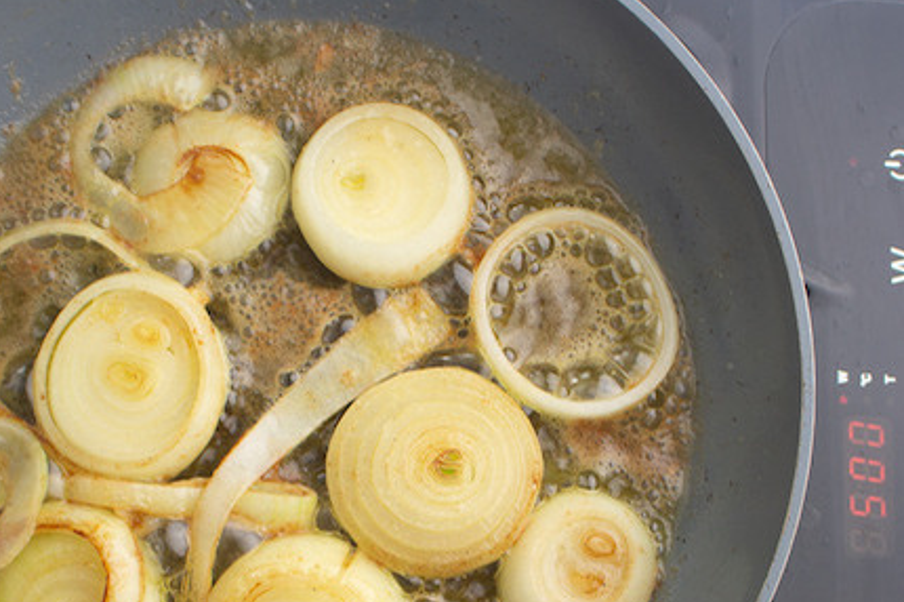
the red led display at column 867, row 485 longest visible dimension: 3.9cm.
